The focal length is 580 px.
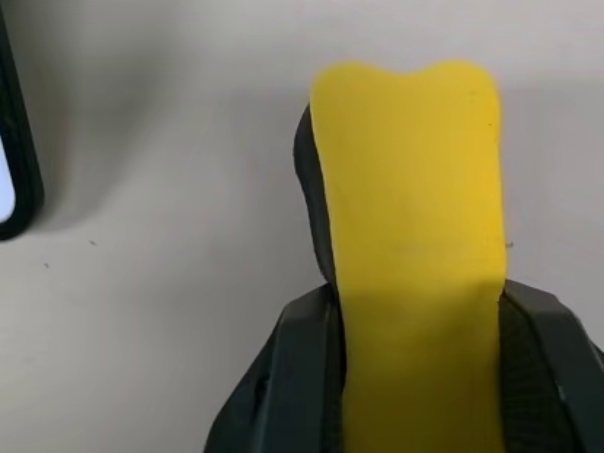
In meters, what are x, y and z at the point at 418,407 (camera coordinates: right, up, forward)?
(0.017, -0.027, 0.084)

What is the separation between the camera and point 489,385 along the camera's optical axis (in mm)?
84

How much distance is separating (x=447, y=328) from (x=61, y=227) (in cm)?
10.4

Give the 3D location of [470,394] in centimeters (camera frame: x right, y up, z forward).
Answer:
(2.6, -2.5, 8.4)

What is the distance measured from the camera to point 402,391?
0.275ft

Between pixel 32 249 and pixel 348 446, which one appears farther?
pixel 32 249

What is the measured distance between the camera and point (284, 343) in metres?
0.074

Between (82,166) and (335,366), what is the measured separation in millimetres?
98

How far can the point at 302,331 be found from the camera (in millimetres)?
77

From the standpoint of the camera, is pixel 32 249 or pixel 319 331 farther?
pixel 32 249

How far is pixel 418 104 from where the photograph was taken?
90mm

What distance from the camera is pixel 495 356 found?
8.4 centimetres

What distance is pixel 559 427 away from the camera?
0.062m

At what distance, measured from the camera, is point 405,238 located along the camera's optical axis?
8.4 centimetres

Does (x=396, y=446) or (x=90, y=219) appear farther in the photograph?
(x=90, y=219)

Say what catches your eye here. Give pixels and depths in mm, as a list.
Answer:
- eraser (412, 265): 84 mm

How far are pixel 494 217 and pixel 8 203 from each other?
113mm

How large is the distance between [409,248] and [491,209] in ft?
0.049
